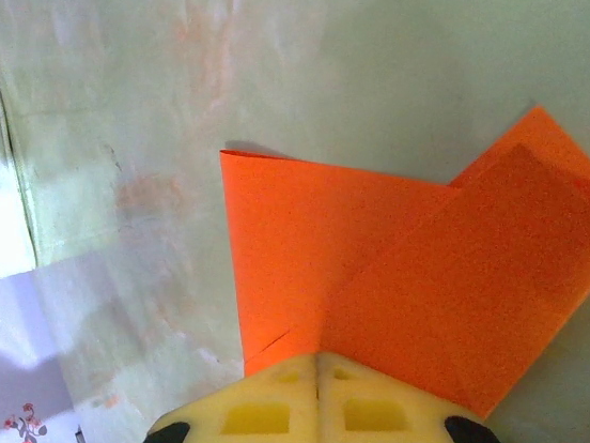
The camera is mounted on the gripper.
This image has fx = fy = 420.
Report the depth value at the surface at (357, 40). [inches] 2.5 in
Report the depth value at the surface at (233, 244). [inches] 4.3 in
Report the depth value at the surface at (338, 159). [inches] 3.0 in
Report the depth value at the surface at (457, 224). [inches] 2.4 in
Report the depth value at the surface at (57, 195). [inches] 10.9 in
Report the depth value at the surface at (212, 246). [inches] 4.9 in
